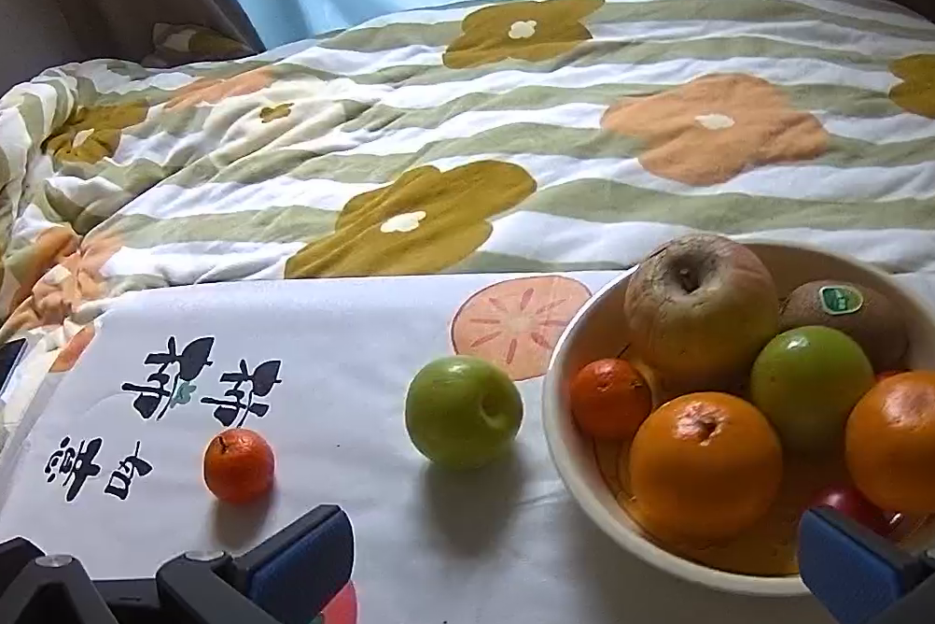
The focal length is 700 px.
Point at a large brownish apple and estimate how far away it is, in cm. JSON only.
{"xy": [702, 297], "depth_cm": 29.6}
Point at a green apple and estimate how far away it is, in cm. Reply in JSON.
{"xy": [464, 411], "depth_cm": 30.2}
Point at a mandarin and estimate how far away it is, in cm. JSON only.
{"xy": [920, 432], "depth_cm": 23.1}
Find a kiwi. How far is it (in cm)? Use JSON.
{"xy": [842, 306], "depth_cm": 31.2}
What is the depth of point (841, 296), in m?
0.315
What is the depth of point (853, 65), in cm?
93.9
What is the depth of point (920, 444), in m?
0.230
